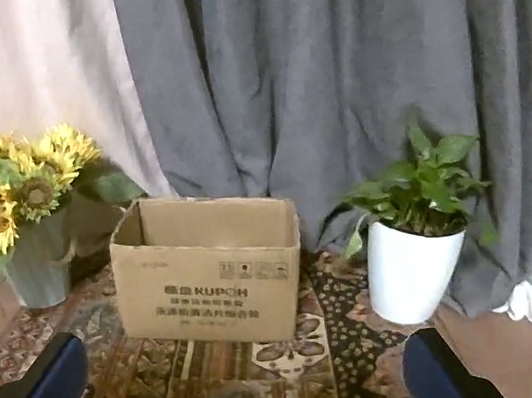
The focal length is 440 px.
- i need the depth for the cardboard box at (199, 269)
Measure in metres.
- around 0.515 metres
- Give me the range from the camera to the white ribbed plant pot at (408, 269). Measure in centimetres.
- around 54.2 centimetres
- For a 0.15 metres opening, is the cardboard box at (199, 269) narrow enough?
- no
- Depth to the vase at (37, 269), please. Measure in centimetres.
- around 58.9 centimetres
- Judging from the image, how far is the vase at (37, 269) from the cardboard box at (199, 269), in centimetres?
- around 26.2 centimetres
